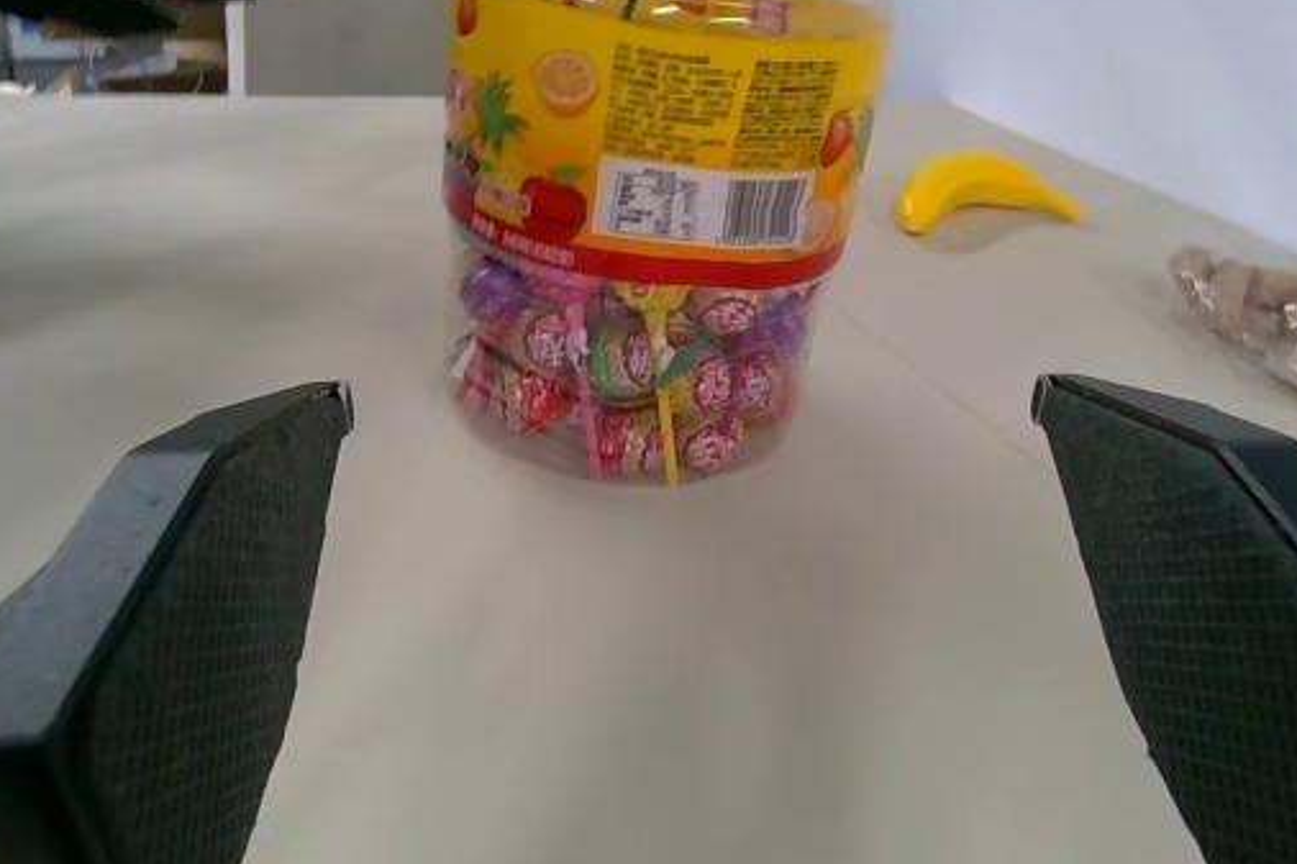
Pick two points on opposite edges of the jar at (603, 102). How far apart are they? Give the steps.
Real size ≈ 13.0 cm
Endpoints: (447, 102), (877, 102)
Apparent size = 877 − 447 = 430 px
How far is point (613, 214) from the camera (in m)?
0.286
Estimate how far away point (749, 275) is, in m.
0.302
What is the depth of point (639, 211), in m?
0.285
